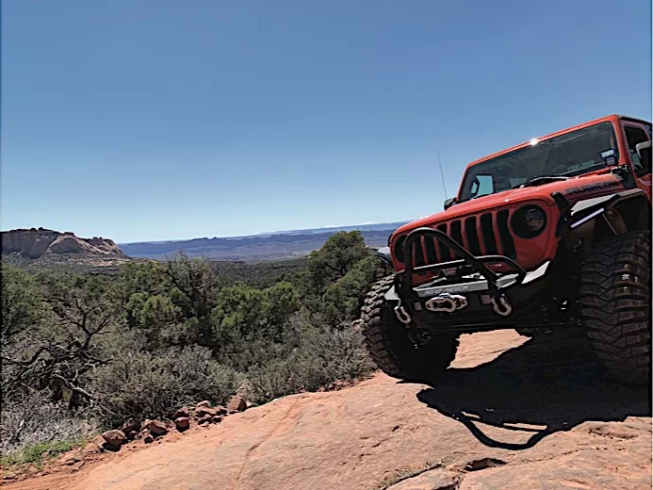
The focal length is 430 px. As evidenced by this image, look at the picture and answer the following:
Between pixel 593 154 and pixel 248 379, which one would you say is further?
pixel 248 379

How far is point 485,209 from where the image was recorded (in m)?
3.66

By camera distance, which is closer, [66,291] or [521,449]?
[521,449]

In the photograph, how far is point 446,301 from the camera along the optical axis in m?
3.39

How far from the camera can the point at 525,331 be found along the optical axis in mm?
4901

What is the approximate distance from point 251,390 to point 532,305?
6.23m

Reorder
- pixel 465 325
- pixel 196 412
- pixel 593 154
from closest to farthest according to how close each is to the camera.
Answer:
pixel 465 325 < pixel 593 154 < pixel 196 412

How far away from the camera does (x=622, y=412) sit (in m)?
2.91

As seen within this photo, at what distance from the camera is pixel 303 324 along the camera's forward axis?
16.2m

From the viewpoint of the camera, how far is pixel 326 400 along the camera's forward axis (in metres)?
5.08

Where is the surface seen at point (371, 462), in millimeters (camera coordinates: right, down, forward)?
(321, 1545, 3033)

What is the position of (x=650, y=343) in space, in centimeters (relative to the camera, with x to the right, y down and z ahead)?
(218, 66, 287)

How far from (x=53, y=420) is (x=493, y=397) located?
6.87 metres

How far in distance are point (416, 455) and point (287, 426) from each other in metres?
1.74

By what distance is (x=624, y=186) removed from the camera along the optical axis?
397cm

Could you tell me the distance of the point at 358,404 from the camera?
429 centimetres

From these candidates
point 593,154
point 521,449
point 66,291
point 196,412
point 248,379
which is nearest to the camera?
point 521,449

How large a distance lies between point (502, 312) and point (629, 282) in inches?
33.3

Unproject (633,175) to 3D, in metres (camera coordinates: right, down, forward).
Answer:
(2.92, -0.66, 4.06)

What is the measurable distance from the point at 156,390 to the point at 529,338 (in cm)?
540

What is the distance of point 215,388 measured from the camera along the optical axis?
7.28 metres

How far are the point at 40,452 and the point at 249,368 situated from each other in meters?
8.17

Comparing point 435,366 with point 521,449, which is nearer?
point 521,449
